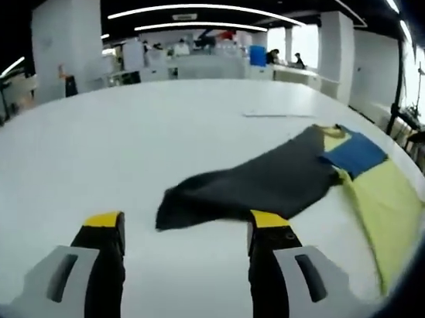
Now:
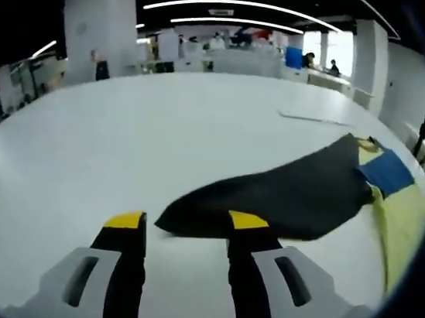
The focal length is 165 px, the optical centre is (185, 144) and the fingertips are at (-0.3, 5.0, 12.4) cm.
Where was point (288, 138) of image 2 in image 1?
[253, 136]
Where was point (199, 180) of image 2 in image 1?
[170, 179]
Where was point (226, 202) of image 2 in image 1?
[197, 196]
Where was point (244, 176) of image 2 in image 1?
[211, 172]
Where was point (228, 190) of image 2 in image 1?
[197, 185]
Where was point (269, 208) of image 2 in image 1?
[239, 198]
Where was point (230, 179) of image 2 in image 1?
[199, 175]
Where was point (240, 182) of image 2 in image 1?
[207, 177]
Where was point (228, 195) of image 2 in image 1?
[197, 189]
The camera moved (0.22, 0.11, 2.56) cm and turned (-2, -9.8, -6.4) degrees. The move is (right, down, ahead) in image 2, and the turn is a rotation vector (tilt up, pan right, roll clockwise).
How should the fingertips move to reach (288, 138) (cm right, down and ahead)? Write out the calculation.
Match in image 1: (253, 136)
Lens distortion: too large to triangulate
Depth: about 27.5 cm
Right of the camera: about 20.0 cm
Down from the camera: about -1.1 cm
From the fingertips = (right, down, depth) - fingertips = (20.0, -1.1, 27.5) - (-0.3, 5.0, 12.4) = (20.3, -6.1, 15.1) cm
Would closing now pinch that exact spot? no
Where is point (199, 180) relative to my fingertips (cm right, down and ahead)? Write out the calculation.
Match in image 1: (170, 179)
Lens distortion: small
Corrected for the turn = (170, 179) rotated by (2, 9.8, 6.4) degrees = (195, 173)
Parallax in y = 173 - 180 = -7 px, too small to triangulate
Depth: about 20.4 cm
Right of the camera = (x - centre x) * depth / focal length = (199 - 185) * 20.4 / 165 = 1.7 cm
Down from the camera = (y - centre y) * depth / focal length = (180 - 144) * 20.4 / 165 = 4.5 cm
From the fingertips = (right, down, depth) - fingertips = (1.7, 4.5, 20.4) - (-0.3, 5.0, 12.4) = (2.0, -0.5, 8.0) cm
Would closing now pinch that exact spot? no
